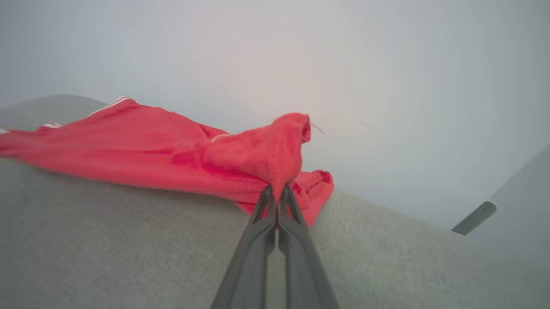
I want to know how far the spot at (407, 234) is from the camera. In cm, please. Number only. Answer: 24.5
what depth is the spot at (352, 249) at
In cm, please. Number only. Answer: 22.1
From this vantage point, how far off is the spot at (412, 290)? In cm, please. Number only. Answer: 19.6
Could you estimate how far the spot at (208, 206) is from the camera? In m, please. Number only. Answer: 0.241
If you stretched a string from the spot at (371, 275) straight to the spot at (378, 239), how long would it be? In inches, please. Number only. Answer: 1.8
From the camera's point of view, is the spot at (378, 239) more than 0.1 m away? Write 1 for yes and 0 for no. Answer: 1
